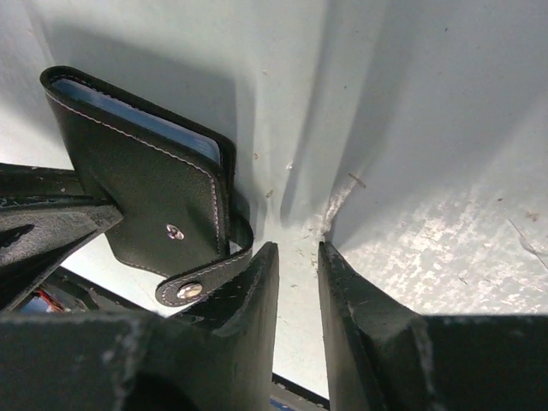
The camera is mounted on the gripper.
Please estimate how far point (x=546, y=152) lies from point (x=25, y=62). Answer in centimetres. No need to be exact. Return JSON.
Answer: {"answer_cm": 18}
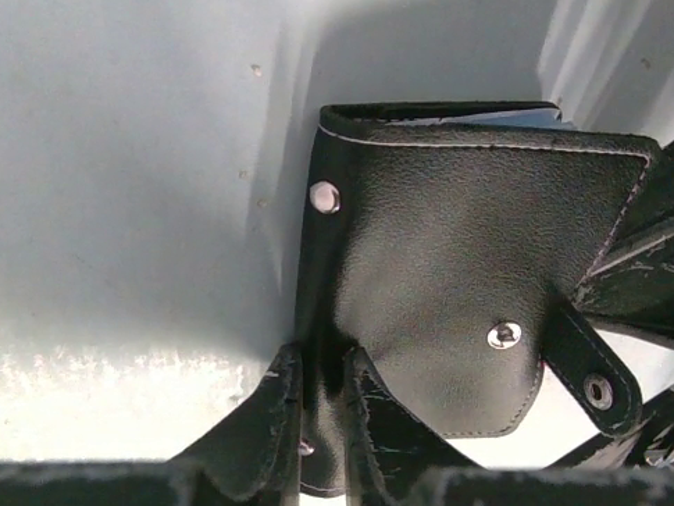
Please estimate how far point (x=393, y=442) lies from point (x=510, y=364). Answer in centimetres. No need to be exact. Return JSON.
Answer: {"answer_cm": 9}
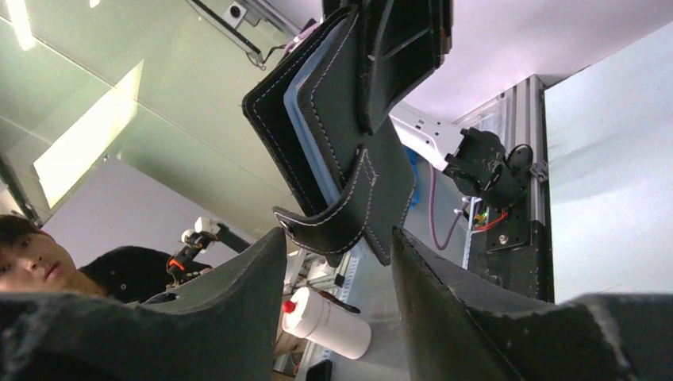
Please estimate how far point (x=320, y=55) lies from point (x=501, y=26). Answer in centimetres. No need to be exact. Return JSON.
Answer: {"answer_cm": 68}
